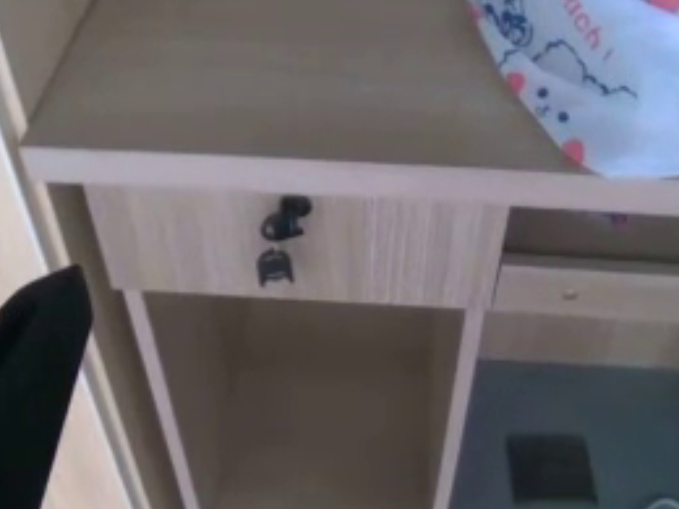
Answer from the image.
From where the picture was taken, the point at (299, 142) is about 55 cm away.
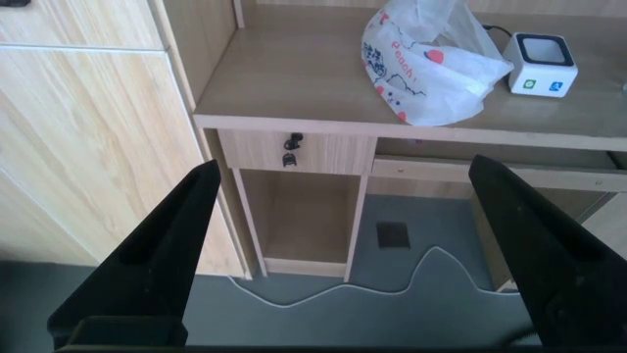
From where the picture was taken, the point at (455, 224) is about 119 cm away.
